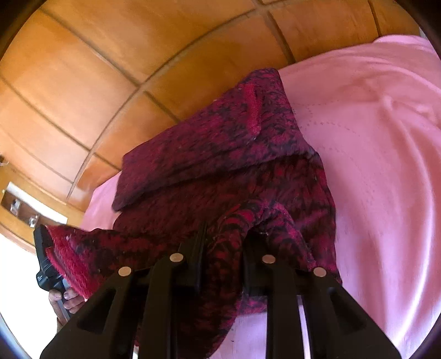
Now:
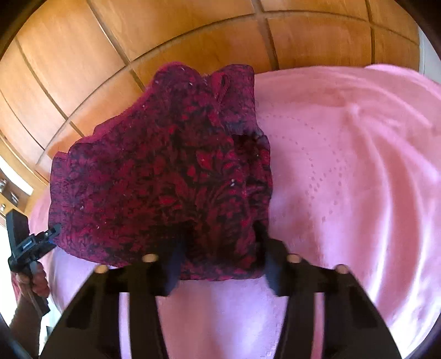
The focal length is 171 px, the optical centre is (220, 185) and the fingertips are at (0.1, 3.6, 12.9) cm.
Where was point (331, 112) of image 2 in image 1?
[367, 109]
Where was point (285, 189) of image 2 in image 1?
[344, 205]
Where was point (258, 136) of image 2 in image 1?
[310, 155]
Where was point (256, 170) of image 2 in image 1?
[317, 195]
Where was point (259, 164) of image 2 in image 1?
[318, 187]
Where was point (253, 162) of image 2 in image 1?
[313, 187]
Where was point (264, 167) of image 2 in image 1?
[324, 188]
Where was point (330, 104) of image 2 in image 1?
[363, 99]
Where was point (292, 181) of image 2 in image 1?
[348, 196]
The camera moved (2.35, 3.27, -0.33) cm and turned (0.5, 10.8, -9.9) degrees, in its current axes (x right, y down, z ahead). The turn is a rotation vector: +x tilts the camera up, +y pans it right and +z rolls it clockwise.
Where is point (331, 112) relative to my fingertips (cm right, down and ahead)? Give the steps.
In image 1: (367, 109)
Lens distortion: too large to triangulate
Depth ~ 17.9 cm
Right of the camera ~ 15.1 cm
Down from the camera ~ -9.8 cm
Offset = (right, down, depth) - fingertips = (15.1, -9.8, 17.9) - (0.1, 3.6, 12.9) = (15.0, -13.4, 5.0) cm
Between the fingers? no
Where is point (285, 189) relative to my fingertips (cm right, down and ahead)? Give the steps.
In image 1: (344, 205)
Lens distortion: too large to triangulate
Depth ~ 14.4 cm
Right of the camera ~ 5.8 cm
Down from the camera ~ 0.3 cm
Offset = (right, down, depth) - fingertips = (5.8, 0.3, 14.4) - (0.1, 3.6, 12.9) = (5.7, -3.3, 1.5) cm
Between the fingers? no
